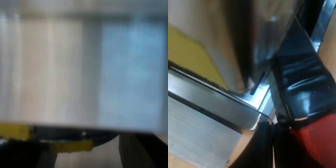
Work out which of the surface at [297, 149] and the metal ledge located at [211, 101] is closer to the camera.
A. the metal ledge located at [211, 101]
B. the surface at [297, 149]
B.
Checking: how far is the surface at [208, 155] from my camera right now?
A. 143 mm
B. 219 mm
B.
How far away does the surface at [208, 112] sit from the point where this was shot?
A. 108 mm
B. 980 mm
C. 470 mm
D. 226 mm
D.
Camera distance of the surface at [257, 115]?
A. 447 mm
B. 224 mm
B.
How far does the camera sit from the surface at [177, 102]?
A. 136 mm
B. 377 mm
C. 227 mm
C.
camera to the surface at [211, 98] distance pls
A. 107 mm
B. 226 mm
B.
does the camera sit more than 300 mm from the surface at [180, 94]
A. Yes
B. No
B.
